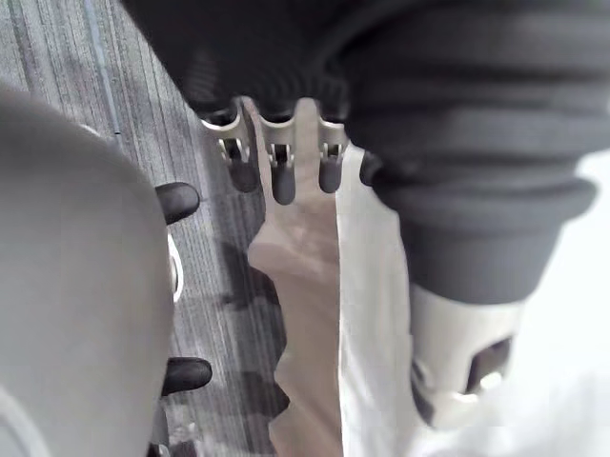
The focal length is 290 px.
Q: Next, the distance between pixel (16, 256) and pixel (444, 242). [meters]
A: 0.088 meters
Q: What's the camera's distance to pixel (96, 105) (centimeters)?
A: 51.2 centimeters
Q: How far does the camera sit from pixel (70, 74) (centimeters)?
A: 49.5 centimeters
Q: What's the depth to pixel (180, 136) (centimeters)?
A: 56.1 centimeters
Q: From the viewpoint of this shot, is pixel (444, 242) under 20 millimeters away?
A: no
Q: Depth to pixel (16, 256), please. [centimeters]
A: 6.1 centimeters
